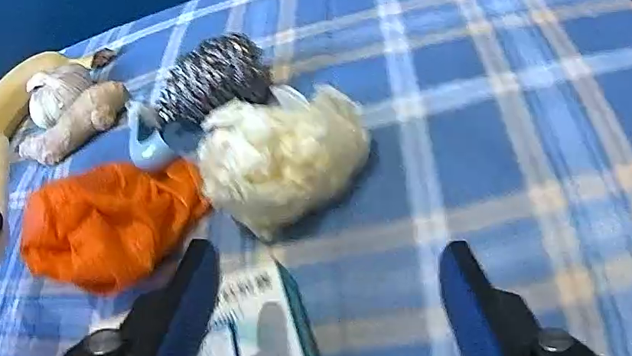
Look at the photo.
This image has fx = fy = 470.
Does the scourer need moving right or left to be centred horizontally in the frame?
right
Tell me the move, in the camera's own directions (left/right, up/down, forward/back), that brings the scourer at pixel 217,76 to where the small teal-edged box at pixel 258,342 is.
right 34 mm, then down 98 mm, then back 88 mm
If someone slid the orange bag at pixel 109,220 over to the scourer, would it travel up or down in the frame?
up
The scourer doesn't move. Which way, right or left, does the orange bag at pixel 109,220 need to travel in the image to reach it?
right
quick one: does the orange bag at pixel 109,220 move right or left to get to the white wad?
right
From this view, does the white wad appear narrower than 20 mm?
no
